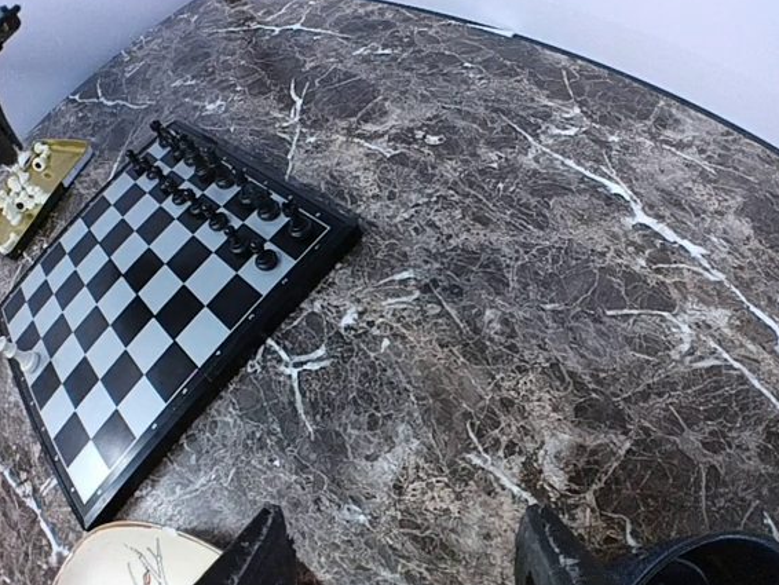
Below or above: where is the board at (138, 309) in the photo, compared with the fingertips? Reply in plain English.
In the photo, the board at (138, 309) is above the fingertips.

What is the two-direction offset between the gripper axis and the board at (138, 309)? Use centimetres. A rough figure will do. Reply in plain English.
You'd move 20 cm left and 6 cm down.

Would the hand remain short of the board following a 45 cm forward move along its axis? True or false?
false

